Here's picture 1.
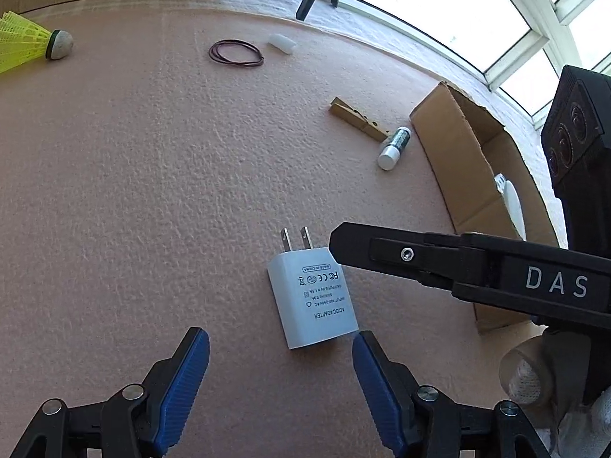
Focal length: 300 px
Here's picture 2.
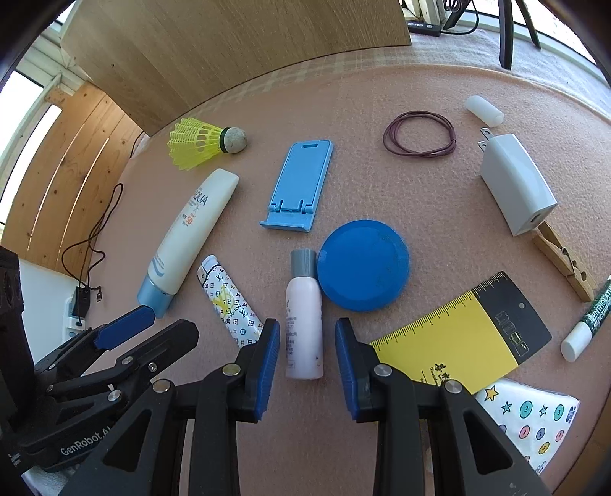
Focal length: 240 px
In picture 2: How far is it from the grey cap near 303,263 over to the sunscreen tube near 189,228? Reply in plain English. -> 4.2 inches
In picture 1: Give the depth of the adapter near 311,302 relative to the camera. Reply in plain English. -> I'd say 5.6 inches.
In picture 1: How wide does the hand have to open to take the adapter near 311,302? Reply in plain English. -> Approximately 1.5 inches.
